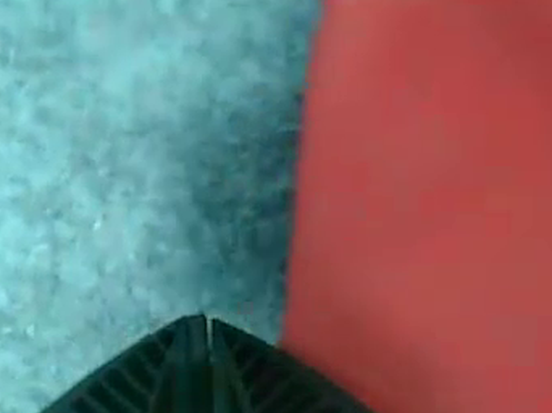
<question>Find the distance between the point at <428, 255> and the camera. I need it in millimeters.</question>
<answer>116 mm</answer>
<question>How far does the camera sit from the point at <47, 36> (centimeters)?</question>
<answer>11 cm</answer>
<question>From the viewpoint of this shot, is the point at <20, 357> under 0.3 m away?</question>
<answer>Yes</answer>
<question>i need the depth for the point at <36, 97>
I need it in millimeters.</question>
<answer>116 mm</answer>
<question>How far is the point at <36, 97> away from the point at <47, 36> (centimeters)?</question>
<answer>1 cm</answer>
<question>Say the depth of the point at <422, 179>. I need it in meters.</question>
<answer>0.11 m</answer>
